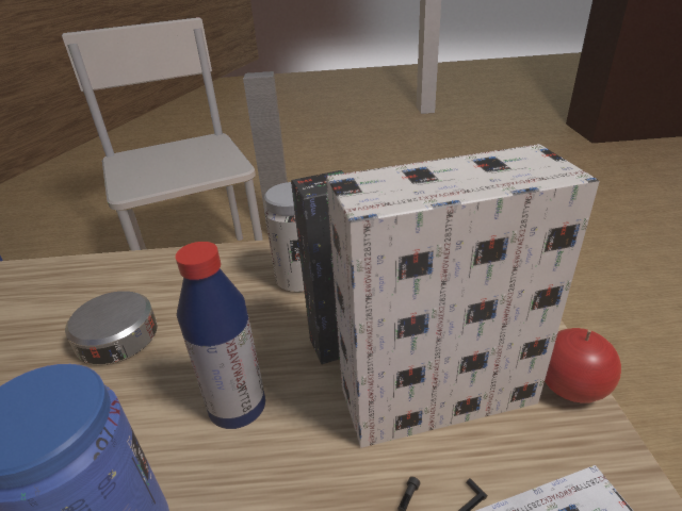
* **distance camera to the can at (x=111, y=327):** 485 millimetres
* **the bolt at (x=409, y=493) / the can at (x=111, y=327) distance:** 328 millimetres
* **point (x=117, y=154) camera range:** 1662 millimetres
